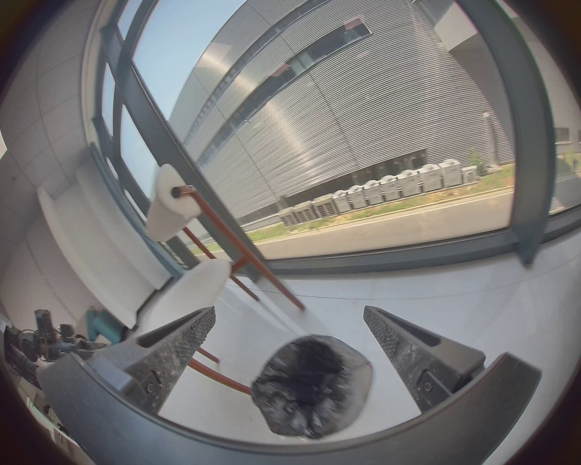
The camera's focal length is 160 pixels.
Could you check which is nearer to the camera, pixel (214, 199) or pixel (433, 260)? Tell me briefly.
Pixel (433, 260).
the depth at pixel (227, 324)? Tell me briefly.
Estimated at 0.878 meters.
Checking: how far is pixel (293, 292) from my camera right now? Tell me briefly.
0.840 meters from the camera.
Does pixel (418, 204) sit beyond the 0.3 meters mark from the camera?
yes
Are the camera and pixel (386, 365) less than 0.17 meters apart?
no
